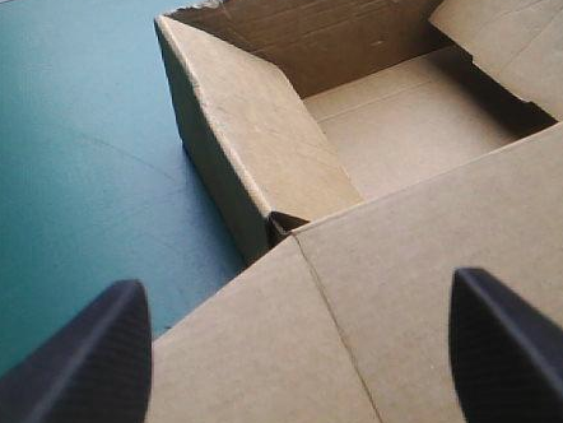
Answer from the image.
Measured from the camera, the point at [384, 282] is 23.4 cm away.
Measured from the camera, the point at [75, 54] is 54.6 cm away.
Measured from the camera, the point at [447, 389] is 21.5 cm away.
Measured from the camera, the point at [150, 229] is 40.7 cm away.
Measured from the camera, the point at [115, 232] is 40.7 cm away.
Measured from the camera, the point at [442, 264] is 23.7 cm away.
